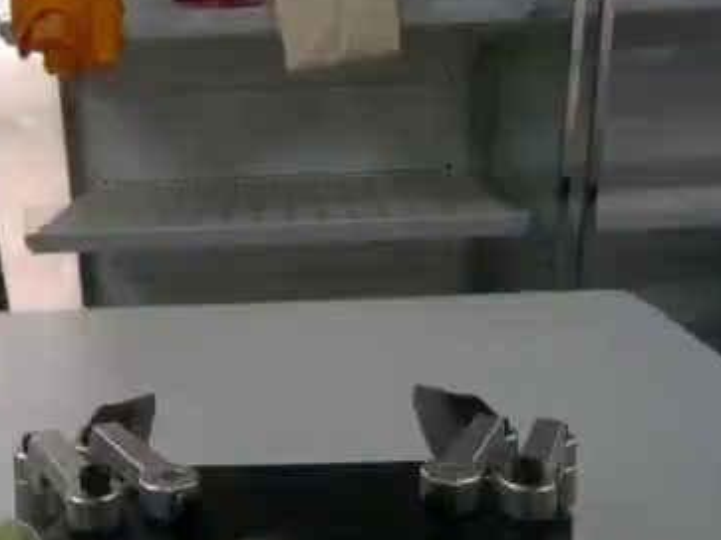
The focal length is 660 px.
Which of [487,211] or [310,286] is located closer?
[487,211]

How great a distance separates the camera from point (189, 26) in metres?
1.08

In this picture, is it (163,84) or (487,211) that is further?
(163,84)

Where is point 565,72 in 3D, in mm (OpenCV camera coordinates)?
(305, -300, 1044)

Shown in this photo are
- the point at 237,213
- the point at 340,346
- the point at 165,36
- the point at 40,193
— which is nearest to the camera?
the point at 340,346

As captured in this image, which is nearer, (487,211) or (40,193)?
(487,211)

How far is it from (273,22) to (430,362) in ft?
2.49

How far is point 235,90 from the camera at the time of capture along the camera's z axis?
1439 millimetres

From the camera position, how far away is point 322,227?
3.803 feet

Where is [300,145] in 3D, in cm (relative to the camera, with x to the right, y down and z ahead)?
(-14.0, -28.1, 149.3)

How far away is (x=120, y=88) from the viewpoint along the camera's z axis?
1.41 metres

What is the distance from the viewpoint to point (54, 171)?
5.431 feet

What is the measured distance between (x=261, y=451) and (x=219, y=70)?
1.18 meters

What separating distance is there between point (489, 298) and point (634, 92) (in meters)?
1.03

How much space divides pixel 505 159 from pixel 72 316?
39.43 inches

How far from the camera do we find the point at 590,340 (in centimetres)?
56.7

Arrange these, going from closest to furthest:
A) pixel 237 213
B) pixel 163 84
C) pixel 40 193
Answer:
pixel 237 213 < pixel 163 84 < pixel 40 193

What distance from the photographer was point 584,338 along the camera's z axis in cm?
56.7

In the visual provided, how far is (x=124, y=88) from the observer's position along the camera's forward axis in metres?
1.41

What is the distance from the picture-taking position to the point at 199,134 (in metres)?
1.46

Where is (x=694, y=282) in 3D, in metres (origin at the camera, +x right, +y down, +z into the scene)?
(0.764, 0.030, 1.632)

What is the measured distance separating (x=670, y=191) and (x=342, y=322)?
971 millimetres
